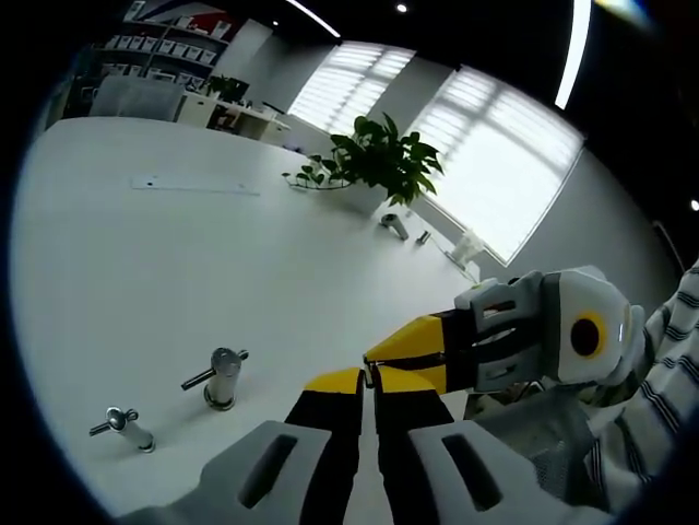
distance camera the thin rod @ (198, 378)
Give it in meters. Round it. About 0.09 meters
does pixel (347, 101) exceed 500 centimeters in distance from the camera No
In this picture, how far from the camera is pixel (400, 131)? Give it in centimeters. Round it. About 237 centimeters
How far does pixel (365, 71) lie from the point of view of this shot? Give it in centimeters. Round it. About 251 centimeters
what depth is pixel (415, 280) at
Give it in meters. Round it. About 0.60 meters
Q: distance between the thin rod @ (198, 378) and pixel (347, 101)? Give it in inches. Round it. About 142 inches
